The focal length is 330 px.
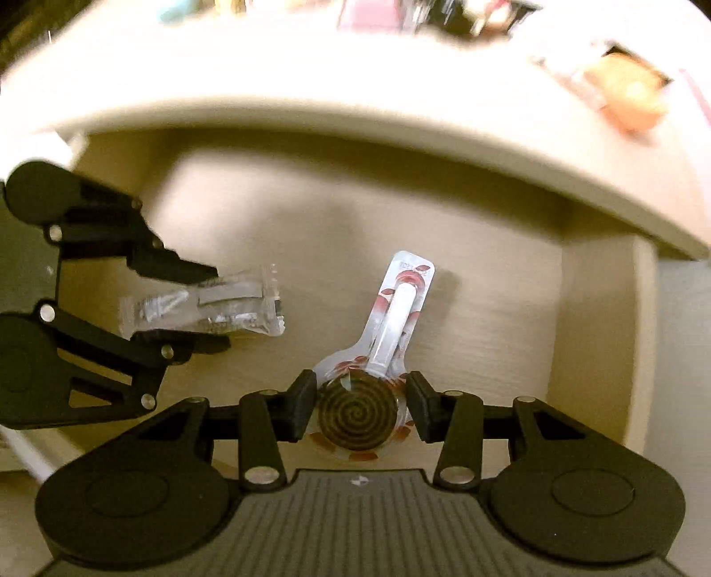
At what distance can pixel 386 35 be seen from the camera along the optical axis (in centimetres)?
15.5

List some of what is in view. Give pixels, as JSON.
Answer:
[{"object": "open cream drawer", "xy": [591, 337]}]

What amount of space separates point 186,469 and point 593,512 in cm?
7.7

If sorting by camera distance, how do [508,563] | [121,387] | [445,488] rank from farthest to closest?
[121,387] > [445,488] > [508,563]

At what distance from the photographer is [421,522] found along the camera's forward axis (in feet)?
0.15

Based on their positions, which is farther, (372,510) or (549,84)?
(549,84)

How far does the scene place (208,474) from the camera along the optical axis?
0.05 meters

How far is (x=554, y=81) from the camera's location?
145 mm

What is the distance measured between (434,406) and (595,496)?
63 mm

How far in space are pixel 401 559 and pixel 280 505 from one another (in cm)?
2.3

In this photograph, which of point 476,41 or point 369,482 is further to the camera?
point 476,41

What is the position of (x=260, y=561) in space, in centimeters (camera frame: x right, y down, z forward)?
(-1.5, 3.7, 3.6)

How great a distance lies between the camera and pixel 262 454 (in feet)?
0.21

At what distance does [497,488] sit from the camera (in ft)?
0.17

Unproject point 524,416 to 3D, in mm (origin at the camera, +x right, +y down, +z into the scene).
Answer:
(44, 30, 79)

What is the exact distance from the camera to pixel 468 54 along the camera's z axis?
15.0 cm

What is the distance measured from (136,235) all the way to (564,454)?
18.5 centimetres

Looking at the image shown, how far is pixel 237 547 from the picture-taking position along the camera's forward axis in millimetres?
38
